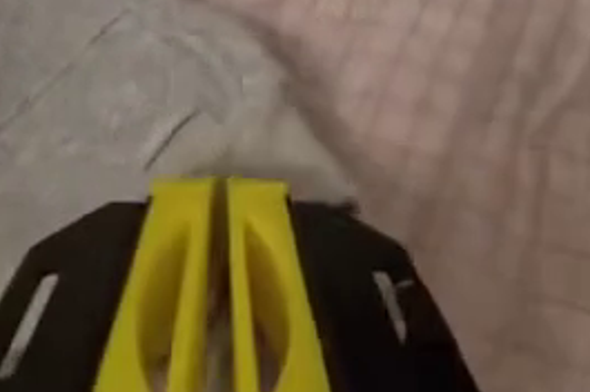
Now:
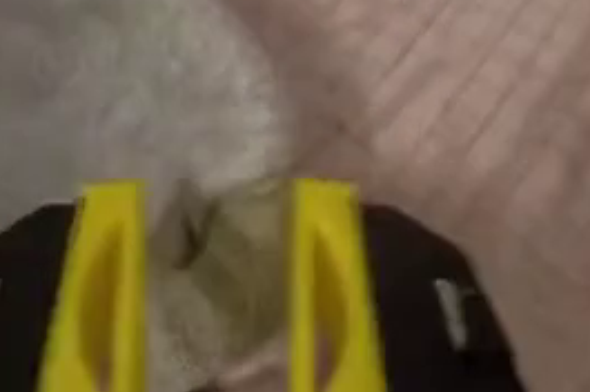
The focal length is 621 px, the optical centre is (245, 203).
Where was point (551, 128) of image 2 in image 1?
[462, 173]
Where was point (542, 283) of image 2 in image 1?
[486, 348]
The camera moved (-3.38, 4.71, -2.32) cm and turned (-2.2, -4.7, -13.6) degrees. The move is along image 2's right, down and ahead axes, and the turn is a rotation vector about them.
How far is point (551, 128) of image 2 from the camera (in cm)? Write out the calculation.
Same point in image 1: (462, 173)
Lens distortion: too large to triangulate
Depth ≈ 34.2 cm
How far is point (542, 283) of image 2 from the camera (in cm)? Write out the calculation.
Same point in image 1: (486, 348)
Lens distortion: too large to triangulate
Depth ≈ 30.7 cm
